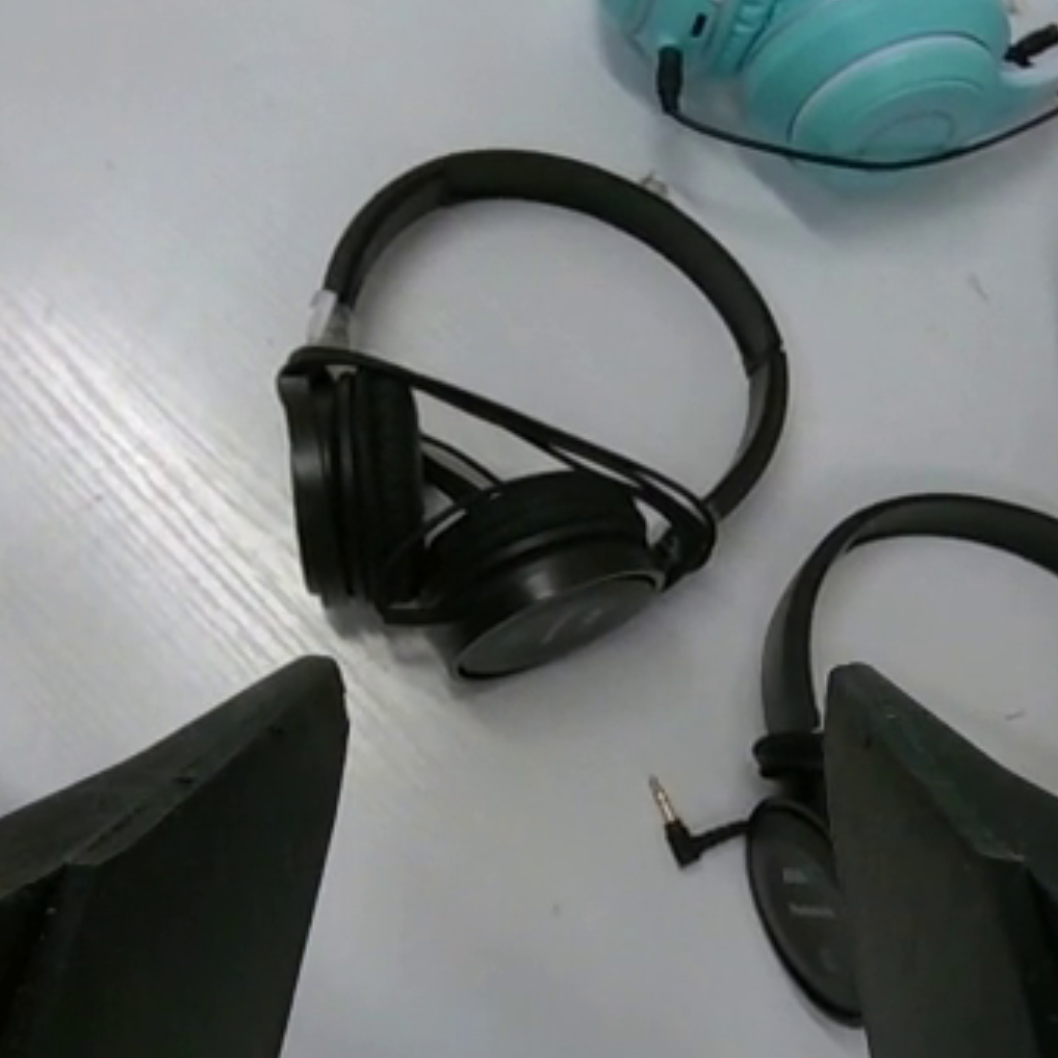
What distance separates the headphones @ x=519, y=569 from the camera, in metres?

0.319 m

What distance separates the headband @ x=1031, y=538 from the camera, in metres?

0.399 m

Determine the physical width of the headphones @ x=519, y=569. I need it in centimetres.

13.3 cm

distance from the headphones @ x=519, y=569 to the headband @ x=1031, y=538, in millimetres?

179 mm

